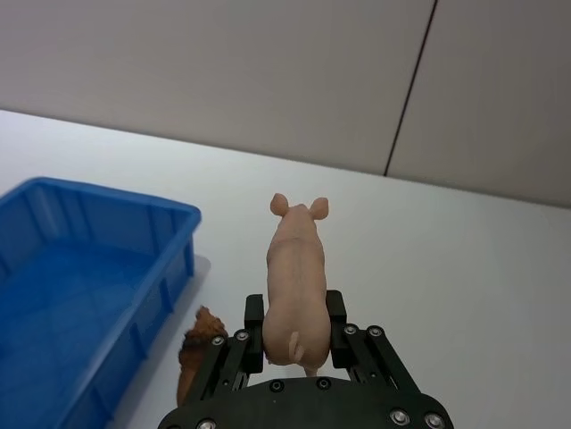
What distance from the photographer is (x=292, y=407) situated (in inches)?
4.10

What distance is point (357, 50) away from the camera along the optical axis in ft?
1.531

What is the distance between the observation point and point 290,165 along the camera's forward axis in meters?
0.554

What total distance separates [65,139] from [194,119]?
20.4 centimetres

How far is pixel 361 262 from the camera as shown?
39.7 cm

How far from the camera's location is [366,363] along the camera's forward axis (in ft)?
0.434

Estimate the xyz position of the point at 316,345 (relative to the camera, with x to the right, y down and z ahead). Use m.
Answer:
(0.014, 0.055, 0.147)

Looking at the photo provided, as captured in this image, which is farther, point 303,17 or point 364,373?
point 303,17

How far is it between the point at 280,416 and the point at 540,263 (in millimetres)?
448

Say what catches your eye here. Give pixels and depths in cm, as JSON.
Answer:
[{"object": "pale pink doll", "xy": [294, 269], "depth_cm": 16.3}]

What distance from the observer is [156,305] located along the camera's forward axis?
0.932ft

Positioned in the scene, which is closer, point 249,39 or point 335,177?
point 249,39

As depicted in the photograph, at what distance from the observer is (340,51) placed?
0.471 meters

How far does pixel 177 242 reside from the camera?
29.3cm

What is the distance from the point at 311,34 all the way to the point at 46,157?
16.28 inches

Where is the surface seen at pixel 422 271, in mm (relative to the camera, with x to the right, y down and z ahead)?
(156, 63, 395)

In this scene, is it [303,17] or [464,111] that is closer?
[303,17]

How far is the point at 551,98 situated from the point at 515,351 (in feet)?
1.107
